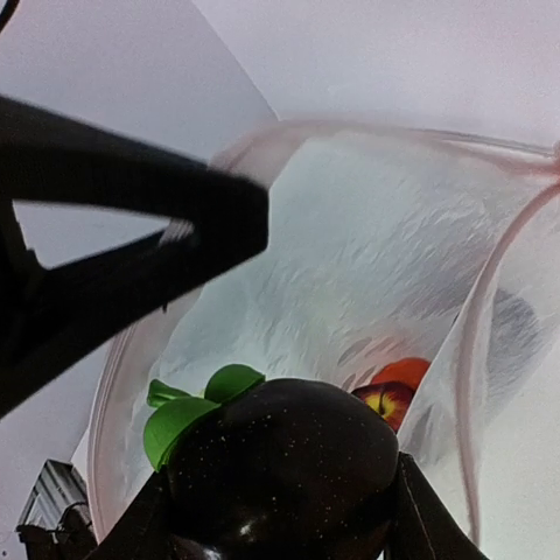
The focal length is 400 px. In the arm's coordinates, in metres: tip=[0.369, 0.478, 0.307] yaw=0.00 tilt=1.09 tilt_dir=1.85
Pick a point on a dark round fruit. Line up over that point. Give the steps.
Dark round fruit: at (281, 475)
Going straight down, the gripper lands at: (279, 485)
Gap right in the picture ≈ 0.012 m
Gap up in the picture ≈ 0.001 m
Picture right, in the arm's axes = (cos(yaw), sin(yaw)) = (cos(0.00), sin(0.00)) = (1.000, 0.000)
Picture up, in the arm's axes = (-sin(yaw), cos(yaw)) = (0.000, 1.000)
Move = gap right × picture right + gap up × picture up = 0.012 × (1.000, 0.000) + 0.001 × (0.000, 1.000) = (0.012, 0.001) m
Target = tip + move = (0.369, 0.478) + (0.012, 0.001) = (0.381, 0.479) m
Length of the move = √(0.012² + 0.001²) = 0.012 m
Lined up already (within 0.02 m)? 0.012 < 0.02, so yes
